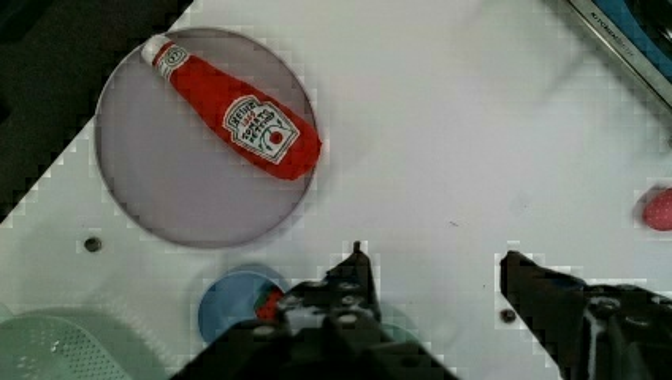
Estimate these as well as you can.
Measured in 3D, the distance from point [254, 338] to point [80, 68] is 123.0 cm.
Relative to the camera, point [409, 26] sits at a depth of 47.5 cm.
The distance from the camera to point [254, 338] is 10.1 cm.
